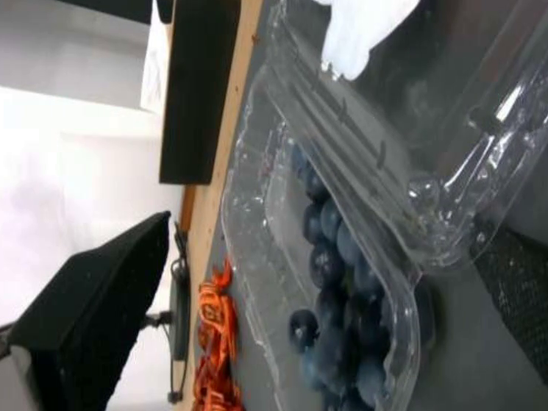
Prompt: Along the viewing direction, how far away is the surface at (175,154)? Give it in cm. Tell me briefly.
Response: The surface at (175,154) sits 51.2 centimetres from the camera.

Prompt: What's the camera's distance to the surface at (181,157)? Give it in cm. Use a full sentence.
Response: Judging by eye, the surface at (181,157) is 51.8 centimetres from the camera.

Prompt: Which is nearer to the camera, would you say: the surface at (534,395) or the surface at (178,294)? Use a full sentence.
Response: Between the surface at (534,395) and the surface at (178,294), the one more in the foreground is the surface at (534,395).

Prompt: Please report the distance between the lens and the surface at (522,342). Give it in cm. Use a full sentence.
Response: The surface at (522,342) appears at a camera distance of 9.3 centimetres.

